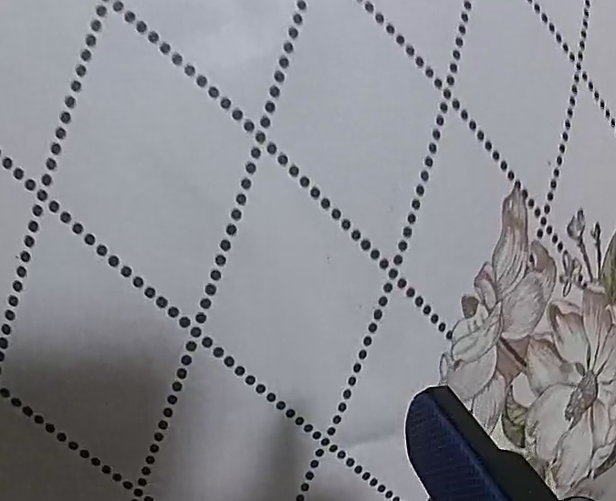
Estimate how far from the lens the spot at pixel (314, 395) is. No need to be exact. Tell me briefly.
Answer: From the viewpoint of this photo, the spot at pixel (314, 395) is 19 centimeters away.
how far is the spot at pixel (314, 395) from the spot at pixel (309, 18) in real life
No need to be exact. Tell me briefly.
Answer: The spot at pixel (309, 18) and the spot at pixel (314, 395) are 12 centimeters apart.
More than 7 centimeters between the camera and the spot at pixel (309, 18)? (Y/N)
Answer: Y.
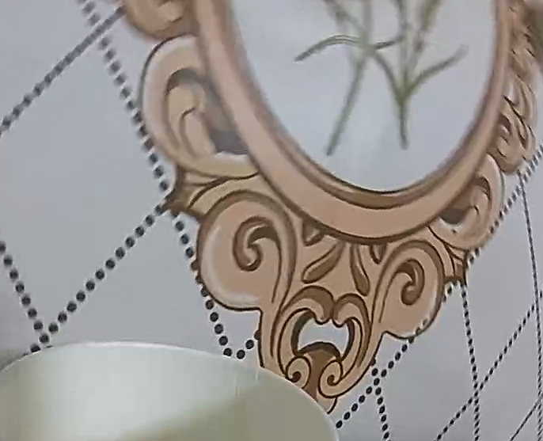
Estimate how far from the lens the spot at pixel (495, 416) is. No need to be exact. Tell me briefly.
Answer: From the viewpoint of this photo, the spot at pixel (495, 416) is 23 centimeters away.
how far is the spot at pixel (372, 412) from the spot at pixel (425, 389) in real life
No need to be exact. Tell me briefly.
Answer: The spot at pixel (425, 389) and the spot at pixel (372, 412) are 3 centimeters apart.
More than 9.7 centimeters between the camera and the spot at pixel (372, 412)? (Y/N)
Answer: Y.
